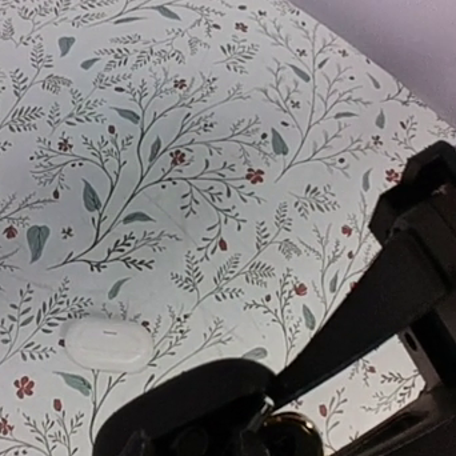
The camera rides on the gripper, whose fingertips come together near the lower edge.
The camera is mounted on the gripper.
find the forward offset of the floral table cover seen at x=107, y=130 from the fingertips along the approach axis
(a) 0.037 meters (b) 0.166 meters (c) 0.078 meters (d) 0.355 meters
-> (d) 0.355 meters
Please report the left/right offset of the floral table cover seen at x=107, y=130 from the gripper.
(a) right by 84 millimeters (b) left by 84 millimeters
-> (b) left by 84 millimeters
